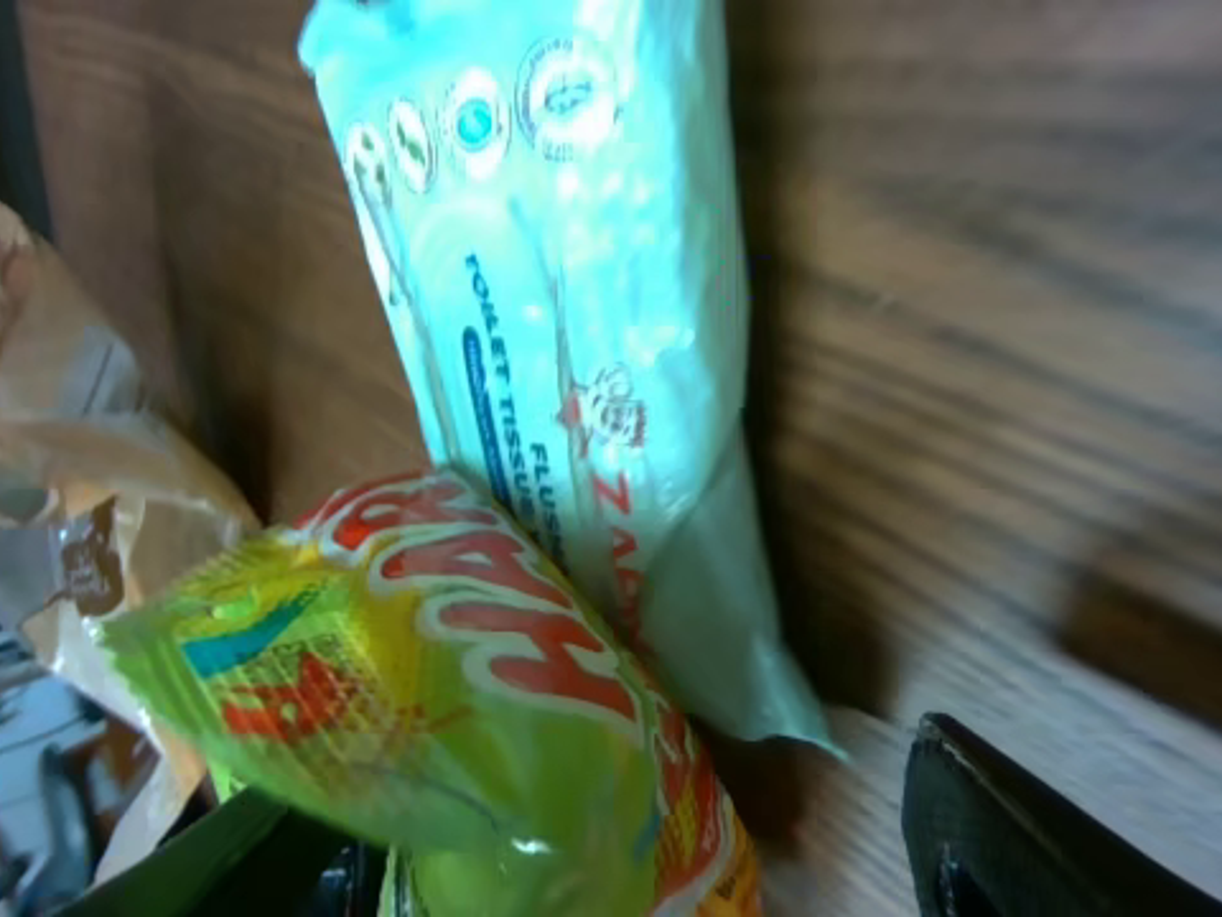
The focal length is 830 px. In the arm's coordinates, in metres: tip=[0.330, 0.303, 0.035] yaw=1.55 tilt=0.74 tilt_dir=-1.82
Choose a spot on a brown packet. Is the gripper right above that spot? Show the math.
Brown packet: at (62, 500)
Where the gripper would land: (645, 758)
Gap right in the image ~ -0.182 m
Gap up in the image ~ -0.008 m (measured in the arm's xy plane; from this camera angle, the point appears above the landing spot)
Image right, in the arm's axes = (cos(yaw), sin(yaw)) = (cos(1.55), sin(1.55)) = (0.021, 1.000)
Image up, in the arm's axes = (-sin(yaw), cos(yaw)) = (-1.000, 0.021)
Move = gap right * image right + gap up * image up = -0.182 * (0.021, 1.000) + (-0.008) * (-1.000, 0.021) = (0.004, -0.182) m
Goal = tip + move = (0.330, 0.303) + (0.004, -0.182) = (0.334, 0.121) m
Length of the move = sqrt(0.004**2 + (-0.182)**2) = 0.182 m
Lined up (within 0.02 m)? 0.182 >= 0.02, so no
